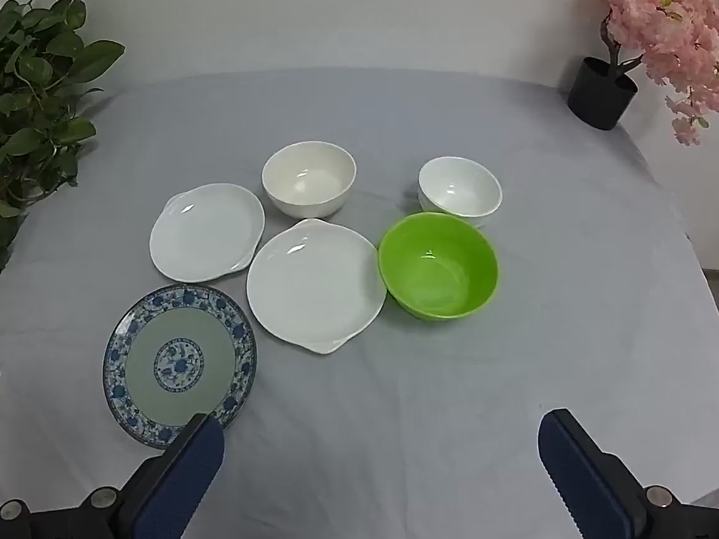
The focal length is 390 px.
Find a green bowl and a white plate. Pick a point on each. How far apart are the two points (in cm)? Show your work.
Green bowl: pixel (435, 262), depth ~ 44.3 cm
White plate: pixel (313, 288), depth ~ 41.4 cm
Gap across the image ~ 13.9 cm
Depth gap = 44.3 - 41.4 = 2.9 cm
Total distance = sqrt(gap across the image**2 + depth gap**2) = sqrt(13.9**2 + 2.9**2) = 14.2 cm
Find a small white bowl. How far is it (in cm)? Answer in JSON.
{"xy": [310, 177], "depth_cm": 49.2}
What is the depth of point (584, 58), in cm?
57.7
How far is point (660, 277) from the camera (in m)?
0.469
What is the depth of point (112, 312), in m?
0.381
